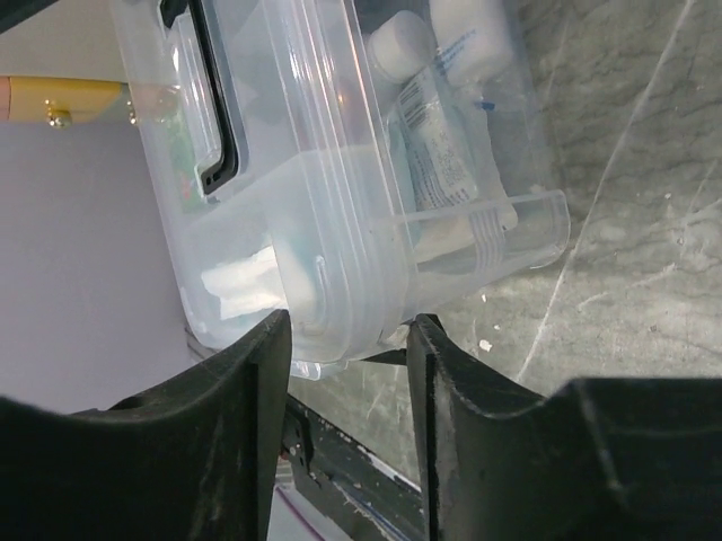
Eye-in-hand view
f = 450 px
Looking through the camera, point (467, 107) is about 193 millimetres away.
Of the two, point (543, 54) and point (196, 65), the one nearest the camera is point (196, 65).
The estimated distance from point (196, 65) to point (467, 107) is 111 millimetres.
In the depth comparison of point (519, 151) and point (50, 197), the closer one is point (519, 151).
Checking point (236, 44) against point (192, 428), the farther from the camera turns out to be point (236, 44).
